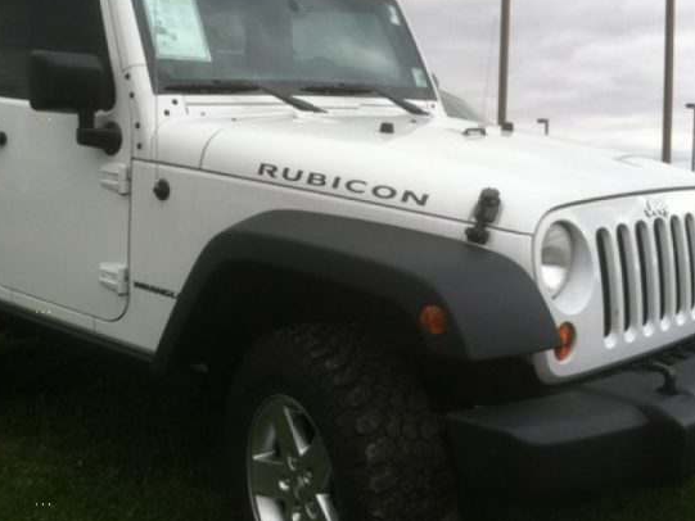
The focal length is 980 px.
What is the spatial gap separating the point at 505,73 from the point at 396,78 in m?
3.56

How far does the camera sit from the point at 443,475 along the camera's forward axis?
2587 millimetres

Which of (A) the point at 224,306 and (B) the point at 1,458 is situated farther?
(B) the point at 1,458

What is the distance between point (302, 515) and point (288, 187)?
37.2 inches

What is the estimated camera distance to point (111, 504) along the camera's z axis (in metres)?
3.59

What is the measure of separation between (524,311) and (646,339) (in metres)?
0.59

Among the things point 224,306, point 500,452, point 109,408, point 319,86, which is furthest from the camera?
point 109,408

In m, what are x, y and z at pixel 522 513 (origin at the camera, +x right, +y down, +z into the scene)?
(0.64, 0.93, 3.66)

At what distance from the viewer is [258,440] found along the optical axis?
294cm

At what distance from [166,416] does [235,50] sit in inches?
71.4

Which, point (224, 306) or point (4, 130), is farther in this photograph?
point (4, 130)

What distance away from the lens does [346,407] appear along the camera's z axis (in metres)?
2.57

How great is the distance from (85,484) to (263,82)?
170 centimetres

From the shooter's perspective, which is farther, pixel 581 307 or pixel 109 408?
pixel 109 408

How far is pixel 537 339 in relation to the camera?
236 cm

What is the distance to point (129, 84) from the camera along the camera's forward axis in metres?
3.25

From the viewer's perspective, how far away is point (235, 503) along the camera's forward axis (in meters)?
3.04

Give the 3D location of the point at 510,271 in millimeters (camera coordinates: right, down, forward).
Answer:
(399, 26, 2423)

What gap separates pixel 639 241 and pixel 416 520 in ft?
3.24

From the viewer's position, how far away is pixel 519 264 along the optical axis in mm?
2456

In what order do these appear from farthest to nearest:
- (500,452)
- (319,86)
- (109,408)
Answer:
1. (109,408)
2. (319,86)
3. (500,452)

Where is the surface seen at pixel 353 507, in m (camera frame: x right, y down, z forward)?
(0.02, 0.64, 2.54)

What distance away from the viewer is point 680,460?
2453 millimetres
